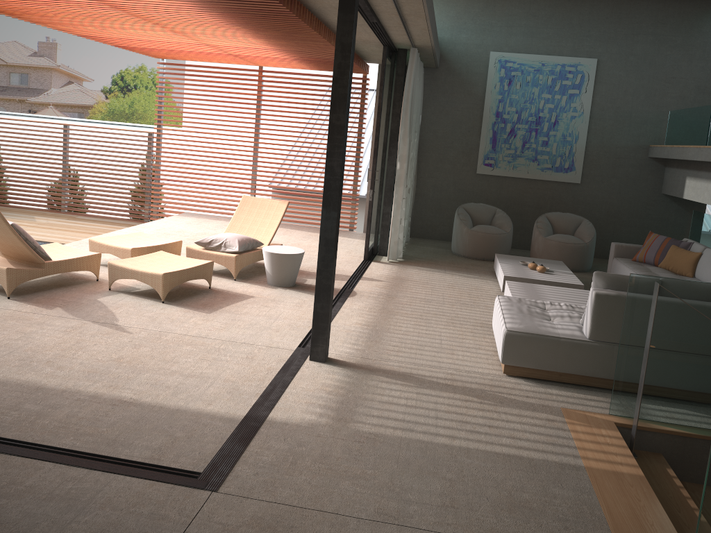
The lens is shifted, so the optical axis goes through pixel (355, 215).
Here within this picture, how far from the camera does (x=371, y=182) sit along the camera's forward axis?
8.34 metres

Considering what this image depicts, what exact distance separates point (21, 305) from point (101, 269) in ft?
4.77

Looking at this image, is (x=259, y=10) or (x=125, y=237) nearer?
(x=259, y=10)

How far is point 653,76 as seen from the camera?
9948 mm

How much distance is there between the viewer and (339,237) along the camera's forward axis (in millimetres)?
10334

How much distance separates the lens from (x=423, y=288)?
721 centimetres

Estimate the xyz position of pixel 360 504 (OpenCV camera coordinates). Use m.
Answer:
(0.02, 1.36, 2.89)

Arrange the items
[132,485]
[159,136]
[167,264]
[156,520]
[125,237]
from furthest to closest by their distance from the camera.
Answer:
[159,136]
[125,237]
[167,264]
[132,485]
[156,520]

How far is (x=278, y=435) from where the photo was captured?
3.47 meters

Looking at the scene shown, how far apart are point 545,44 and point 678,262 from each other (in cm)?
443

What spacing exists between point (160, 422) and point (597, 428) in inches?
106

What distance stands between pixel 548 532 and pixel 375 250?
6248 mm

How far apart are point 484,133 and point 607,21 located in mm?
2632

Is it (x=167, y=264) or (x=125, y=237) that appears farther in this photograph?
(x=125, y=237)

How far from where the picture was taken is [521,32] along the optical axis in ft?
33.4

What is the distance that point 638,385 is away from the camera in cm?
410

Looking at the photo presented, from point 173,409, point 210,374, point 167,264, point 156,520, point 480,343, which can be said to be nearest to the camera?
point 156,520

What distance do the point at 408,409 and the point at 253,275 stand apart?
3586 mm

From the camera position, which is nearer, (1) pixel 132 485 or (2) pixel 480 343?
(1) pixel 132 485

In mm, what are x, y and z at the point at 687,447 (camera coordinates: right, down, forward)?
(2158, 1509, 3986)

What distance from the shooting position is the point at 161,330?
5.07 metres

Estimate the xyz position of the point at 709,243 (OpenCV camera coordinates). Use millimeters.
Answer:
(5365, 428, 9306)

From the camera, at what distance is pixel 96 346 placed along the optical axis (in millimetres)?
4585
